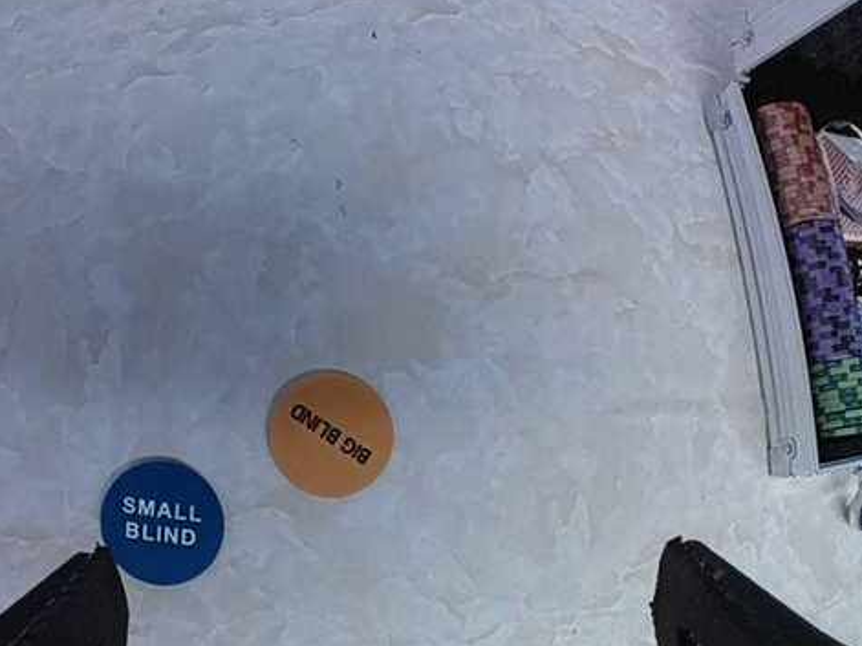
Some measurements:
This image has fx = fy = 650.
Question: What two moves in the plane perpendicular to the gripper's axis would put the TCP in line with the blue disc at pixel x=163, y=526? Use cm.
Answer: left: 8.3 cm, down: 9.9 cm

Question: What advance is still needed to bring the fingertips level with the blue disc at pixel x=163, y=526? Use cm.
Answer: around 9.8 cm

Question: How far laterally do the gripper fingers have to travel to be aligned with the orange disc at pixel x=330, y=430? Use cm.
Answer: left: 1.9 cm

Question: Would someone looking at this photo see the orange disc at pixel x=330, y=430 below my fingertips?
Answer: no

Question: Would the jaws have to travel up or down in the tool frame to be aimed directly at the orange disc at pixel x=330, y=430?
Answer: down

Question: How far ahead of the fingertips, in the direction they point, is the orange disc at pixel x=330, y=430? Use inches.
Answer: around 5.2 in

